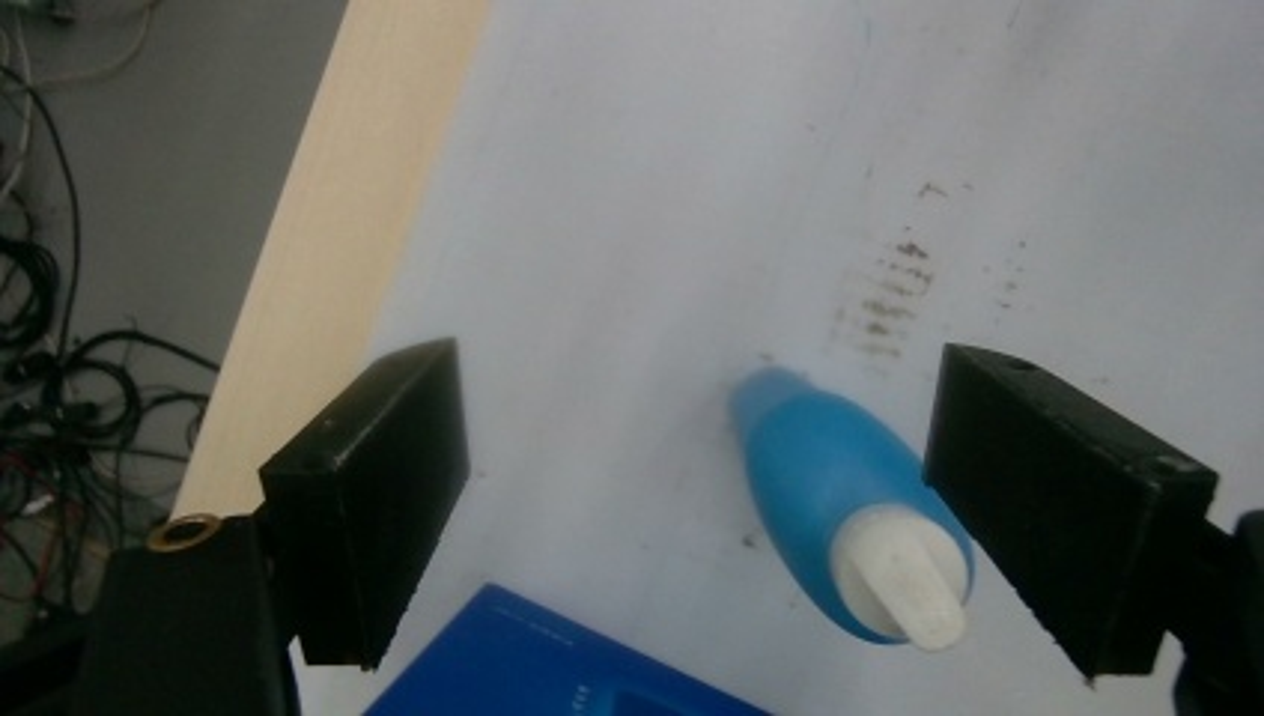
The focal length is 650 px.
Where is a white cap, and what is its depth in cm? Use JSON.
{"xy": [898, 559], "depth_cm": 16.6}
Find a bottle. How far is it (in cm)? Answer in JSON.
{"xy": [866, 532], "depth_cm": 17.4}
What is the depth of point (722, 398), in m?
0.358
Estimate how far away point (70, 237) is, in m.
1.118
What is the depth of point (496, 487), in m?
0.374
